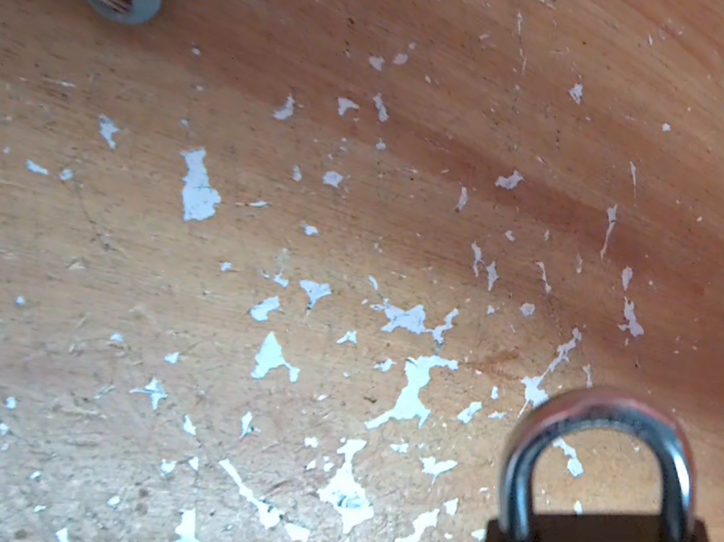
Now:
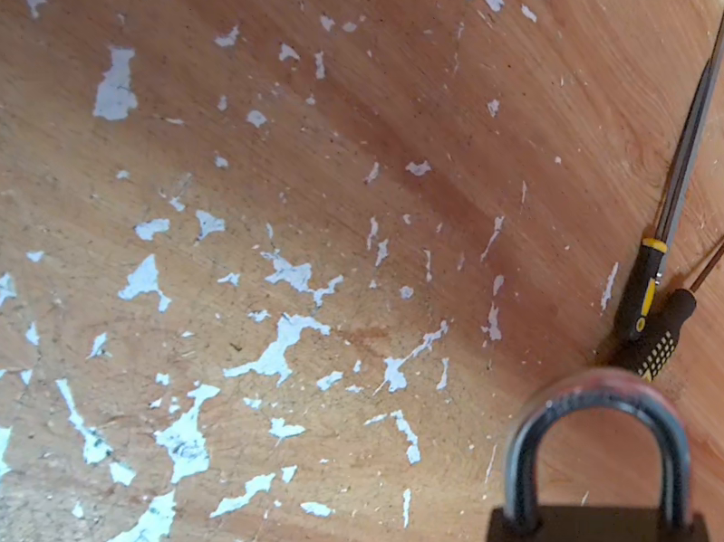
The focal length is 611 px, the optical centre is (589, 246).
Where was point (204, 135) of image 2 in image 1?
[288, 209]
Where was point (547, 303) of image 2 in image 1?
[689, 284]
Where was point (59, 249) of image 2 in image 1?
[190, 347]
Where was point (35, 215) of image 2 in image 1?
[162, 322]
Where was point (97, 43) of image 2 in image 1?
[170, 153]
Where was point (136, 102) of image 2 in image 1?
[219, 197]
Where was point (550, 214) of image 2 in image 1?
[670, 188]
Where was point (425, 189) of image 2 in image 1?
[522, 200]
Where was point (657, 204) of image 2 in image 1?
out of view
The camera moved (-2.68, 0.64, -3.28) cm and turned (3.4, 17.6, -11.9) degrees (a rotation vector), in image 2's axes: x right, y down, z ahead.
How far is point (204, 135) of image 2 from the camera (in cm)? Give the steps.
In image 1: (288, 209)
Lens distortion: small
Without the rotation = (288, 209) rotated by (-3.4, -17.6, 11.9) degrees = (22, 143)
Disparity in x = 22 - 204 = -182 px
Pixels from centre = 22 - 589 = -567 px
Depth = (focal length * move right - pixels from centre * move ahead) / disparity = (611 * (-2.68) - (-567) * (-3.28)) / (-182) = (-1637.48 - 1859.76) / (-182) = -3497.24 / (-182) = 19.2 cm
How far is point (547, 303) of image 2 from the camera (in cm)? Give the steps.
In image 1: (689, 284)
Lens distortion: small
Without the rotation = (689, 284) rotated by (-3.4, -17.6, 11.9) degrees = (487, 321)
Disparity in x = 487 - 547 = -60 px
Pixels from centre = 487 - 589 = -102 px
Depth = (focal length * move right - pixels from centre * move ahead) / disparity = (611 * (-2.68) - (-102) * (-3.28)) / (-60) = (-1637.48 - 334.56) / (-60) = -1972.04 / (-60) = 32.9 cm
